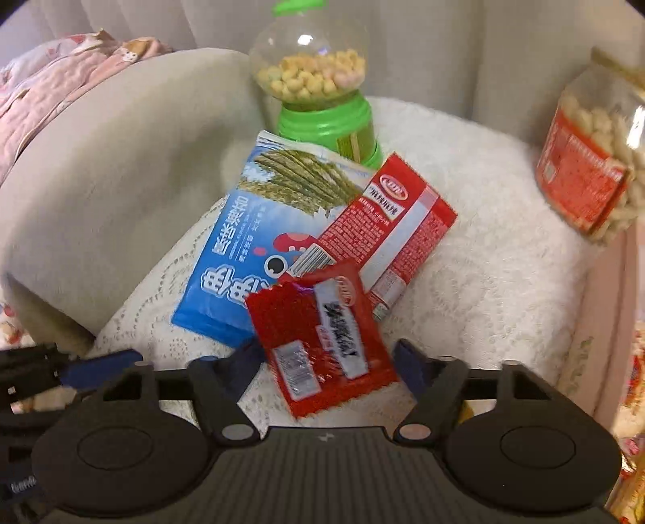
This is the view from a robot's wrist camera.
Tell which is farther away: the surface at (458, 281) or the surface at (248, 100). The surface at (248, 100)
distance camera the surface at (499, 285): 16.6 centimetres
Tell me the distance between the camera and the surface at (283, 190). 17.2 centimetres
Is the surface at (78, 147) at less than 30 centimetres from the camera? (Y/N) Y
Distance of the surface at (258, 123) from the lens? 23.3 centimetres
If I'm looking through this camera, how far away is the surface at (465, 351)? 14.9 centimetres
